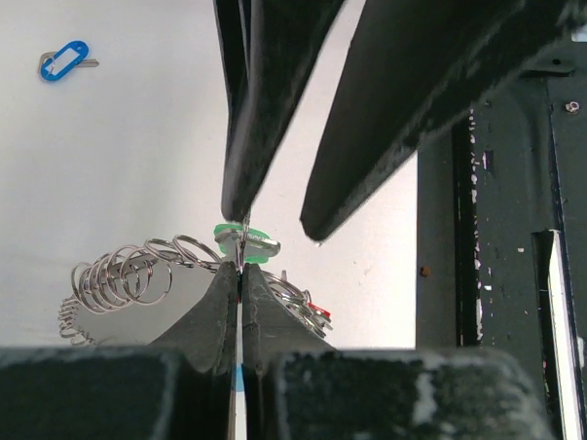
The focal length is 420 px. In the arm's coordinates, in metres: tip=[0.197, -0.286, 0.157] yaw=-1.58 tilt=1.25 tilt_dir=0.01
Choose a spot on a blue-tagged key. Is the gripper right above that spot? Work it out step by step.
Blue-tagged key: at (72, 54)
Where the gripper would land: (255, 325)
Offset right in the picture ≈ -0.157 m
Offset up in the picture ≈ 0.235 m
Picture right, in the arm's axes = (cos(yaw), sin(yaw)) = (cos(-1.58), sin(-1.58)) = (-0.009, -1.000)
Picture up, in the arm's axes = (-sin(yaw), cos(yaw)) = (1.000, -0.009)
Move = offset right · picture right + offset up · picture up = -0.157 · (-0.009, -1.000) + 0.235 · (1.000, -0.009) = (0.236, 0.155) m
Target = tip + move = (0.197, -0.286) + (0.236, 0.155) = (0.433, -0.131) m
Length of the move = √(0.236² + 0.155²) = 0.282 m
Lined up (within 0.02 m)? 0.282 ≥ 0.02, so no
